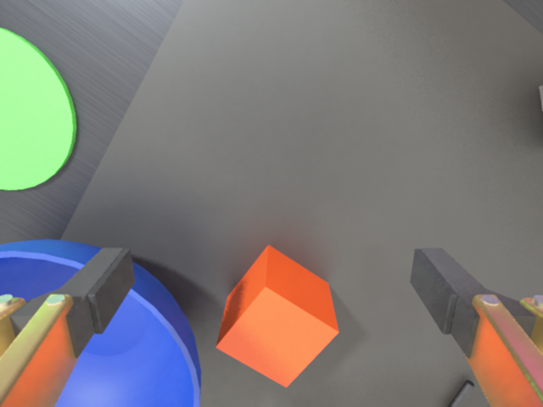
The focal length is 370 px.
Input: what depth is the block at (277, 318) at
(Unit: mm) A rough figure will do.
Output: approximately 194mm
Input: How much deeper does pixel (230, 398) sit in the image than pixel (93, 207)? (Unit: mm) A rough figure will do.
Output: approximately 50mm
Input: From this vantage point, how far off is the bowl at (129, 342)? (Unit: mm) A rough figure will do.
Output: approximately 256mm
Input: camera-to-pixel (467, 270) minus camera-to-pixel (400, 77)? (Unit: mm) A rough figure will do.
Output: approximately 38mm
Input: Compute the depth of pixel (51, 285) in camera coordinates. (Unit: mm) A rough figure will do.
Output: approximately 240mm
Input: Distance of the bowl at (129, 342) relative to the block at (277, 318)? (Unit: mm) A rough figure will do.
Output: approximately 123mm
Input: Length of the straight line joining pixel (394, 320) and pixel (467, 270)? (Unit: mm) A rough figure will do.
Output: approximately 57mm
